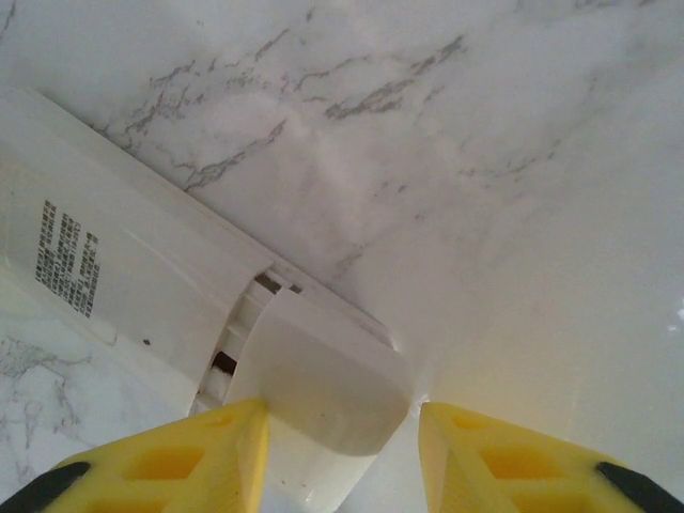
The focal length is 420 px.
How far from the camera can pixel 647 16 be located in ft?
0.210

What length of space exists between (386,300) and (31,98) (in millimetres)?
108

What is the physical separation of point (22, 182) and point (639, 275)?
135mm

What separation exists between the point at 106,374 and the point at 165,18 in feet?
0.377

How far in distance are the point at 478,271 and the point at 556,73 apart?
1.49 inches

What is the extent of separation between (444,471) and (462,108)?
0.066 m

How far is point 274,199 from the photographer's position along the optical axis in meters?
0.099

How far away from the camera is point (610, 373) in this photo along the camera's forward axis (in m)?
0.080

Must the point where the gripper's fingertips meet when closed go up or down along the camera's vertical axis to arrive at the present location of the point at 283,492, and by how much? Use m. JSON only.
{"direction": "down", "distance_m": 0.020}

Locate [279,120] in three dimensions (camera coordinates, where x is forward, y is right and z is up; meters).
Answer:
(0.093, -0.014, 0.031)

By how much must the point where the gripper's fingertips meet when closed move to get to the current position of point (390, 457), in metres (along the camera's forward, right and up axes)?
(0.014, 0.012, -0.014)

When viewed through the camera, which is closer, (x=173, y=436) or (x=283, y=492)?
(x=173, y=436)

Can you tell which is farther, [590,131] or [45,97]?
[45,97]

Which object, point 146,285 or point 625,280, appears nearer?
point 625,280

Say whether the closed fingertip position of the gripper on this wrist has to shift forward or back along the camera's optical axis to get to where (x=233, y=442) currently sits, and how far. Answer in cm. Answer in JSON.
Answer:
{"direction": "back", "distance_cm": 2.3}

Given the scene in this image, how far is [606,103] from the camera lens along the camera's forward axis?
69 mm

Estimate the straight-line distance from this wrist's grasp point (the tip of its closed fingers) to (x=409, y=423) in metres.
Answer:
0.018

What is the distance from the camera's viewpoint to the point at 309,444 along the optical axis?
0.303 feet

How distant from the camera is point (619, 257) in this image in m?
0.074

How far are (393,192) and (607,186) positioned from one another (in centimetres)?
3.8

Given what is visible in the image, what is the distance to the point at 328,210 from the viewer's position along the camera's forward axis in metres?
0.094

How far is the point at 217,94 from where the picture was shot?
9.7cm

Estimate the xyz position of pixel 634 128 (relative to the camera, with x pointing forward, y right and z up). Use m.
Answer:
(0.068, 0.048, 0.022)

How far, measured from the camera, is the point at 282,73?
90 mm

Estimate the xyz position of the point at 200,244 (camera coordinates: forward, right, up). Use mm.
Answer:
(93, -31, 4)
